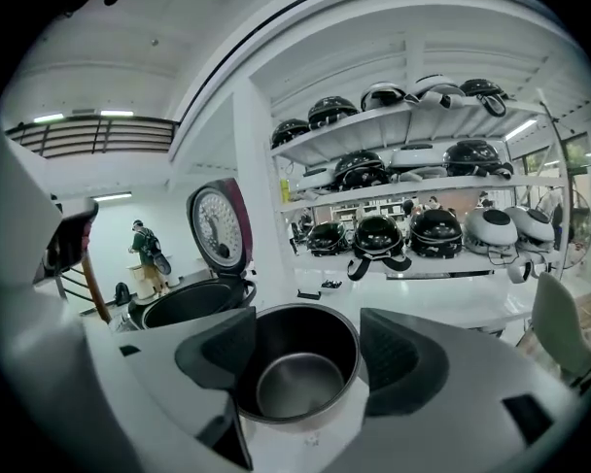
### Is pixel column 287, row 112 nearer the camera than pixel column 383, row 136, or is it the reverse?
pixel column 383, row 136

### Along the viewing direction, how far away is pixel column 260, row 242? (Unit: meters)
1.116 metres

### Depth order question: does pixel column 295, row 164 come after pixel column 239, row 149 going away from the camera? True or false?
true

